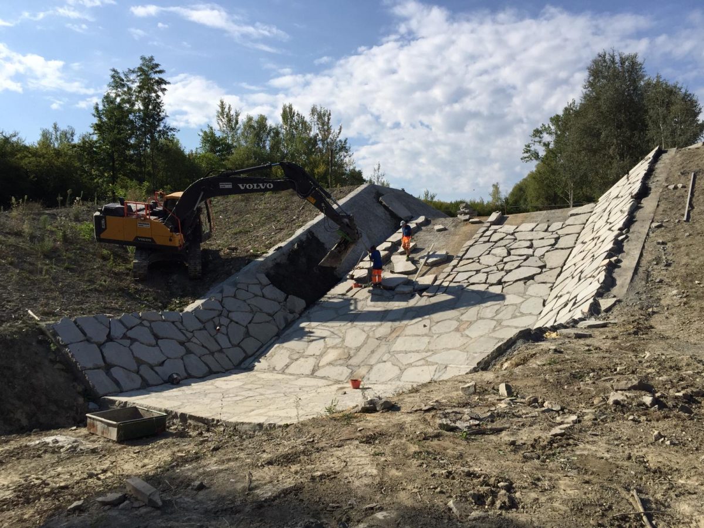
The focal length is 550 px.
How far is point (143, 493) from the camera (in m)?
3.869
